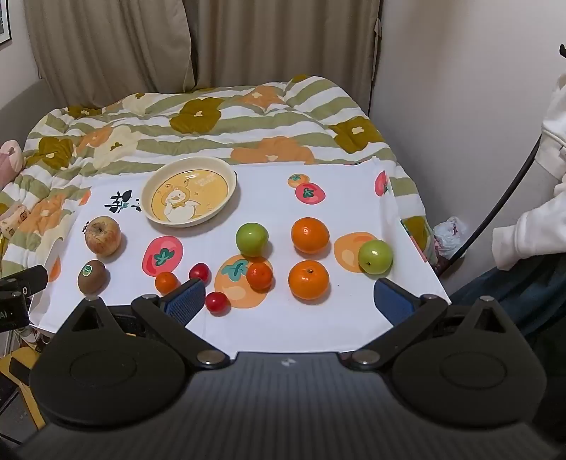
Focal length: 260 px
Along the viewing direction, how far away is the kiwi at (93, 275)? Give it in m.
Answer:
0.339 m.
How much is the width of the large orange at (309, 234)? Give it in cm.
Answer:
5.9 cm.
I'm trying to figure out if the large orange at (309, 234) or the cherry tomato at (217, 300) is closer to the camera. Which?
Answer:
The cherry tomato.
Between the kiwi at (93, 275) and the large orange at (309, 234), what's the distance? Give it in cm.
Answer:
36.3 cm.
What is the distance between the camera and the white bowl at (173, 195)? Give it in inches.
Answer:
19.8 in.
